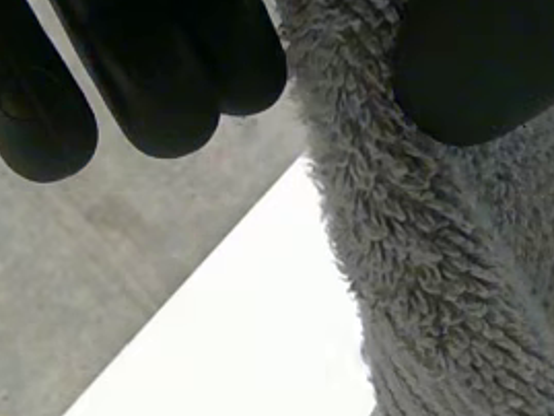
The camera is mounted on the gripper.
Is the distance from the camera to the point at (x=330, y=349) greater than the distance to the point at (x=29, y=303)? Nope
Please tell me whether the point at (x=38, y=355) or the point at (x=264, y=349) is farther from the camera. The point at (x=38, y=355) is further away.
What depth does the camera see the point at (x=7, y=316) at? About 74.1 cm.
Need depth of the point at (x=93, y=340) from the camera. It's roughly 78.2 cm from the lens.
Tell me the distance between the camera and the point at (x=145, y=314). It's 81.0 cm away.
